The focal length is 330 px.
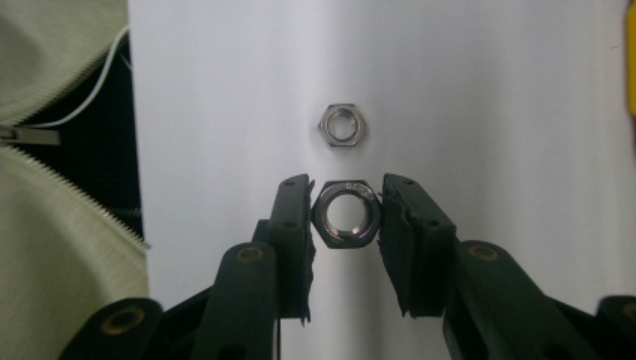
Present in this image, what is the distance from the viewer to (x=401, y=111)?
0.548 feet

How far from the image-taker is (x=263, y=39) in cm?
16.5

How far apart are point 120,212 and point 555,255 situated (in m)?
0.248

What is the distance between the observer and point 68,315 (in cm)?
18.6

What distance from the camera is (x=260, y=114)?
166 millimetres

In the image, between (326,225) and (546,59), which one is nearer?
(326,225)

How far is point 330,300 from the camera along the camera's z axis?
6.71 inches

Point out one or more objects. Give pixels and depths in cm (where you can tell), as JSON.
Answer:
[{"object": "table", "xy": [488, 113], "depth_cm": 16.8}, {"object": "hex nut", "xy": [345, 213]}]

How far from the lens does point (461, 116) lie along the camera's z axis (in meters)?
0.168

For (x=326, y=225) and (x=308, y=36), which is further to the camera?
(x=308, y=36)

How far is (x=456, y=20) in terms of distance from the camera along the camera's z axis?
6.53 inches

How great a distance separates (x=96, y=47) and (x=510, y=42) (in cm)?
23.6

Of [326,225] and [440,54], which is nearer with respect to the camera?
[326,225]

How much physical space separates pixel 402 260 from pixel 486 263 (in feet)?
0.066

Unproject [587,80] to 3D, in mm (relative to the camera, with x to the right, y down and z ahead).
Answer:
(139, -52, 167)

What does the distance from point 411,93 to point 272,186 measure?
8.6cm

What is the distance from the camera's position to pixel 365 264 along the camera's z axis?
0.557ft

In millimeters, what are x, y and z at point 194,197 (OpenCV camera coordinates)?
(-63, 9, 167)
